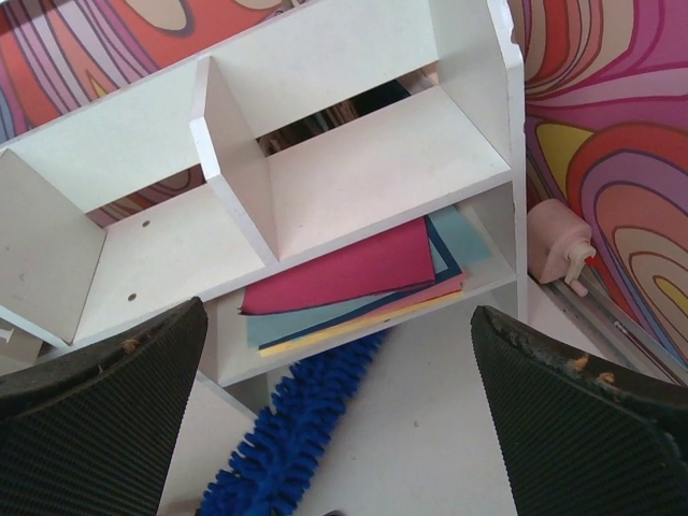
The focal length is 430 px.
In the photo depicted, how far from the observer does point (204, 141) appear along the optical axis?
0.862ft

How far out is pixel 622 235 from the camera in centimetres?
43.7

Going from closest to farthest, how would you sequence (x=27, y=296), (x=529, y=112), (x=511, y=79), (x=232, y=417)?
(x=511, y=79)
(x=27, y=296)
(x=529, y=112)
(x=232, y=417)

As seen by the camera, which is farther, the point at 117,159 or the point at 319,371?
the point at 319,371

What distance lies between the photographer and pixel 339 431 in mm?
483

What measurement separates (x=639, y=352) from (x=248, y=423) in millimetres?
461

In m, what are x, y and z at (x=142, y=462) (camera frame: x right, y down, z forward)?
(-0.050, 0.050, 0.104)

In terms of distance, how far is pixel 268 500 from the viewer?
0.368 meters

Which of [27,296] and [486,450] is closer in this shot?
[27,296]

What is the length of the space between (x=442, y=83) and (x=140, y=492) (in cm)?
39.0

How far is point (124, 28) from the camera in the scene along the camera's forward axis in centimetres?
57.8

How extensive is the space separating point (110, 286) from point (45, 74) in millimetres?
409

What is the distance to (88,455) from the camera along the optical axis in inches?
3.25

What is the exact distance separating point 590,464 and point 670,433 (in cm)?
2.3

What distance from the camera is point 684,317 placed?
412 millimetres

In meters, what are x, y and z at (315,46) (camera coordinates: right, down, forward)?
(-0.022, -0.176, 0.346)

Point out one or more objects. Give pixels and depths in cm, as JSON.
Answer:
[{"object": "bookshelf", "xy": [355, 173], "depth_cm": 36.0}, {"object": "duster", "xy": [288, 457], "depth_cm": 39.3}]

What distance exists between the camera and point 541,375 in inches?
3.91
